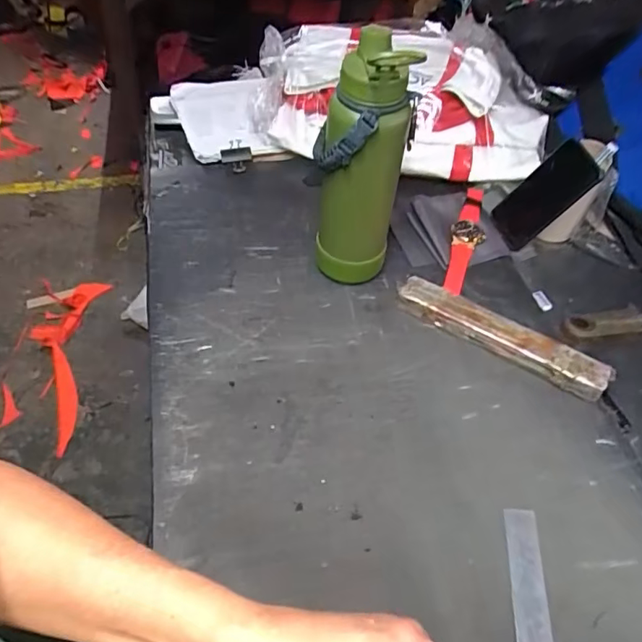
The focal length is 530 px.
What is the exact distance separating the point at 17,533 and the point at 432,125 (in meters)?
0.754

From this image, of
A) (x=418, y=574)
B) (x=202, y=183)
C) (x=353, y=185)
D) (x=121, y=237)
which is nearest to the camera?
(x=418, y=574)

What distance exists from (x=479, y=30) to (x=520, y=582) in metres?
0.898

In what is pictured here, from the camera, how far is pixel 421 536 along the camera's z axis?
50.2 centimetres

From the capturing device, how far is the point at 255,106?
2.974 feet

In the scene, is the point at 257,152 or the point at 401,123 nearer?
the point at 401,123

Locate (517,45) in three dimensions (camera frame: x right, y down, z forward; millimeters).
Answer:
(345, -483, 929)

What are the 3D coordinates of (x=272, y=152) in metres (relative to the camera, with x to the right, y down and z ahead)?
(-0.084, -0.289, 0.909)

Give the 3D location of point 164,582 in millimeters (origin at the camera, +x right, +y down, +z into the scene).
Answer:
(-89, 148, 299)

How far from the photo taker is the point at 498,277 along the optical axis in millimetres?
748

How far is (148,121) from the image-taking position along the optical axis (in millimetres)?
974

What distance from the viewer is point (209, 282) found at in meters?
0.696

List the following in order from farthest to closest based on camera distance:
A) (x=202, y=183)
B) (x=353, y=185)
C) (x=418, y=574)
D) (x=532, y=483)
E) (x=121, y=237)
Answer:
(x=121, y=237) → (x=202, y=183) → (x=353, y=185) → (x=532, y=483) → (x=418, y=574)

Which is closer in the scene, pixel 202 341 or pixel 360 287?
pixel 202 341

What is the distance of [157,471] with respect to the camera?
0.523 meters

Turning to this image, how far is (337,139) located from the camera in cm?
54.3

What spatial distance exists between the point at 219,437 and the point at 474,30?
848 mm

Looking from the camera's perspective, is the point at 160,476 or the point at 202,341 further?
the point at 202,341

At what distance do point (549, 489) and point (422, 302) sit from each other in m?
0.255

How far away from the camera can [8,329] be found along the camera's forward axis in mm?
1829

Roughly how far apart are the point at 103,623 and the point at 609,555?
17.84 inches

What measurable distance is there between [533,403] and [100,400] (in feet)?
4.359

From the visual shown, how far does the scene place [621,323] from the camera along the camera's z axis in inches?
27.33
